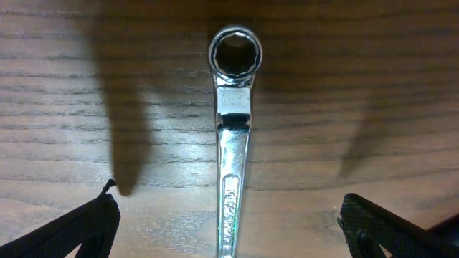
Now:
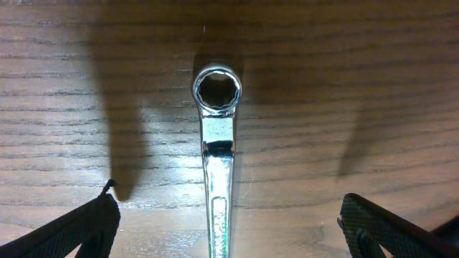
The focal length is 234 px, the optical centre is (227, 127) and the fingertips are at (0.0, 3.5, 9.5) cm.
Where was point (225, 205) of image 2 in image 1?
[237, 184]
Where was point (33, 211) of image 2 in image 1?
[35, 187]
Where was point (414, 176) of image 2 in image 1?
[436, 161]
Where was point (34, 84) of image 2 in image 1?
[34, 46]
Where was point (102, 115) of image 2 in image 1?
[107, 83]
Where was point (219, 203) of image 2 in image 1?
[231, 182]
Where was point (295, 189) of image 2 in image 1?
[309, 171]
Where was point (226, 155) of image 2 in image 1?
[243, 128]
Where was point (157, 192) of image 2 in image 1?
[164, 170]
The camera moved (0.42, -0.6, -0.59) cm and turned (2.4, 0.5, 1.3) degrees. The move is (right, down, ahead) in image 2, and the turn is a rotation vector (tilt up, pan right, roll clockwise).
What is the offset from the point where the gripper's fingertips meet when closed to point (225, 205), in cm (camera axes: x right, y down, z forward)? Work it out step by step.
Match in image 1: (237, 184)
Lens distortion: small
Corrected for the turn = (237, 184) rotated by (-2.4, -0.5, -1.3) degrees = (236, 194)
Disparity in x = 236 - 225 = 11 px
Pixels from centre = 236 - 227 = 9 px
Depth = (focal length * move right - pixels from centre * move ahead) / disparity = (234 * 0.42 - 9 * (-0.59)) / 11 = (98.28 - (-5.31)) / 11 = 103.59 / 11 = 9.4 cm
Right of the camera = (x - centre x) * depth / focal length = (225 - 227) * 9.4 / 234 = -0.1 cm
Down from the camera = (y - centre y) * depth / focal length = (205 - 127) * 9.4 / 234 = 3.1 cm
Offset = (right, down, depth) - fingertips = (-0.1, 3.1, 9.4) - (0.0, 3.5, 9.5) = (-0.1, -0.4, -0.1) cm
Is that point where the fingertips would close? yes
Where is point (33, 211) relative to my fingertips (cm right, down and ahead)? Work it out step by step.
Match in image 1: (35, 187)
Lens distortion: small
Corrected for the turn = (35, 187) rotated by (-2.4, -0.5, -1.3) degrees = (31, 203)
Disparity in y = 203 - 211 = -8 px, too small to triangulate
Depth: about 10.3 cm
Right of the camera: about -8.7 cm
Down from the camera: about 3.8 cm
Offset = (right, down, depth) - fingertips = (-8.7, 3.8, 10.3) - (0.0, 3.5, 9.5) = (-8.7, 0.3, 0.8) cm
Is that point where the fingertips would close? no
